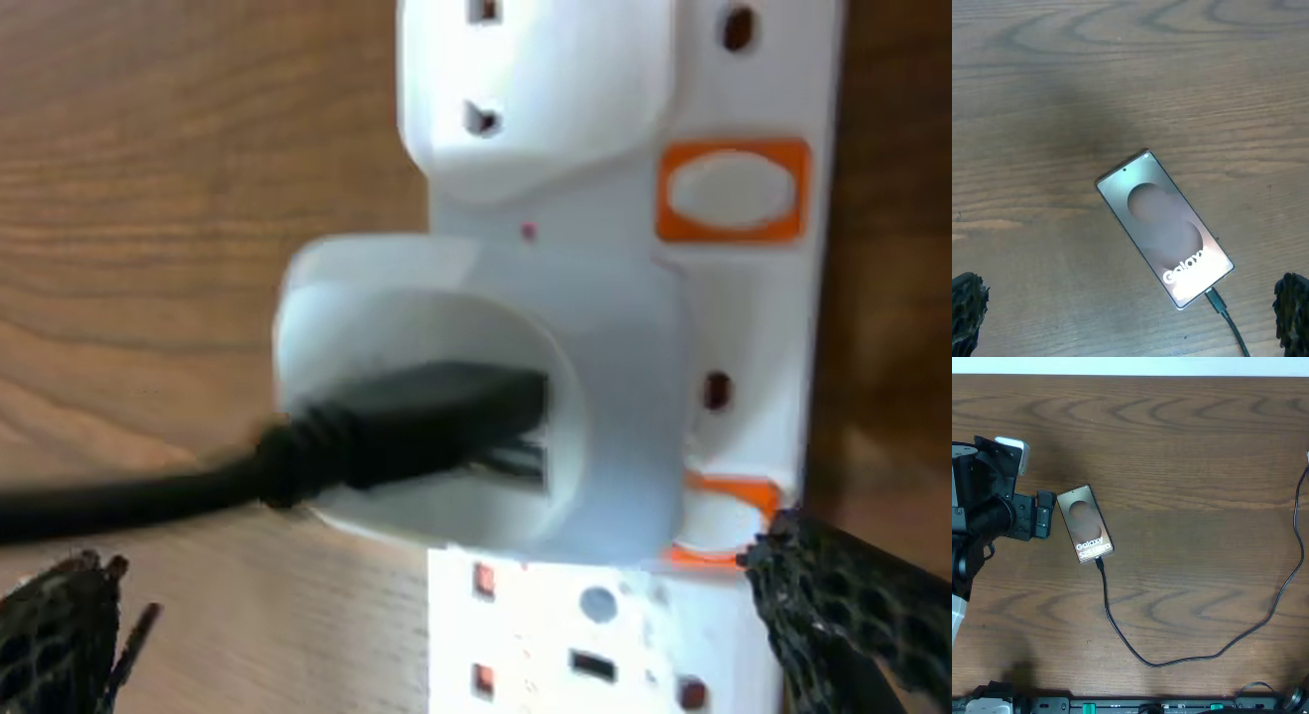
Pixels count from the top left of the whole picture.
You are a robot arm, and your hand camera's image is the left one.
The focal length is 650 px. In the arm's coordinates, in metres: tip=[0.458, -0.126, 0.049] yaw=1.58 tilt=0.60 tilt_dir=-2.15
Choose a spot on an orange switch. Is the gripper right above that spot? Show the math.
Orange switch: at (732, 189)
Going straight down, the gripper lands at: (545, 484)
Offset right in the image ≈ 0.038 m
Offset up in the image ≈ 0.060 m
Image right, in the arm's axes = (cos(yaw), sin(yaw)) = (cos(1.58), sin(1.58)) = (-0.009, 1.000)
Image up, in the arm's axes = (-sin(yaw), cos(yaw)) = (-1.000, -0.009)
Move = offset right × image right + offset up × image up = 0.038 × (-0.009, 1.000) + 0.060 × (-1.000, -0.009) = (-0.060, 0.037) m
Target = tip + move = (0.458, -0.126) + (-0.060, 0.037) = (0.398, -0.089) m
Length of the move = √((-0.060)² + 0.037²) = 0.070 m
Lined up (within 0.02 m)? 0.070 ≥ 0.02, so no
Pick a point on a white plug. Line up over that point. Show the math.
White plug: at (627, 417)
Going straight down, the gripper lands at: (545, 484)
Offset right in the image ≈ 0.029 m
Offset up in the image ≈ 0.029 m
Image right, in the arm's axes = (cos(yaw), sin(yaw)) = (cos(1.58), sin(1.58)) = (-0.009, 1.000)
Image up, in the arm's axes = (-sin(yaw), cos(yaw)) = (-1.000, -0.009)
Move = offset right × image right + offset up × image up = 0.029 × (-0.009, 1.000) + 0.029 × (-1.000, -0.009) = (-0.029, 0.029) m
Target = tip + move = (0.458, -0.126) + (-0.029, 0.029) = (0.429, -0.097) m
Length of the move = √((-0.029)² + 0.029²) = 0.041 m
Lined up to begin with (within 0.02 m)? 0.041 ≥ 0.02, so no
